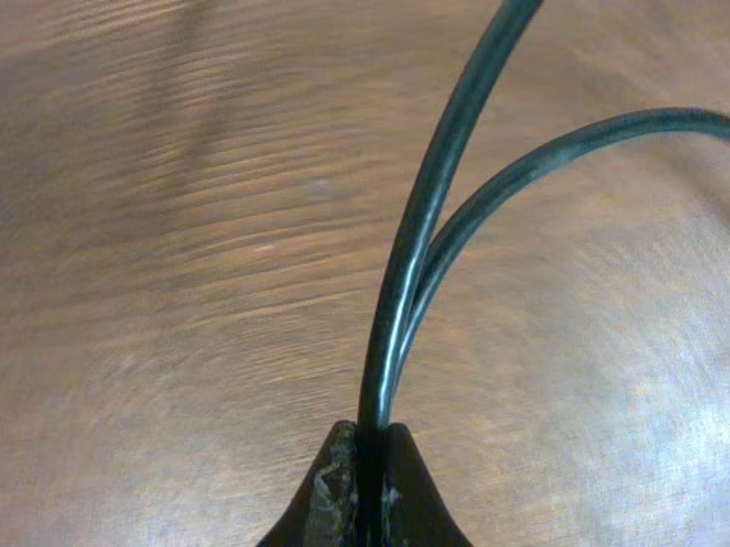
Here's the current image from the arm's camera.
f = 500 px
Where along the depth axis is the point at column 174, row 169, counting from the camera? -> around 16.5 centimetres
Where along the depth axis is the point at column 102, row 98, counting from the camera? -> around 16.5 centimetres
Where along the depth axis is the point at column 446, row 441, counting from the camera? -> around 16.5 centimetres
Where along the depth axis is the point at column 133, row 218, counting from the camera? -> around 16.8 centimetres
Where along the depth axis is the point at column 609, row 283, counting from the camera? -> around 15.6 centimetres
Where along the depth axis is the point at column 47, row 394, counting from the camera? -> around 17.6 centimetres
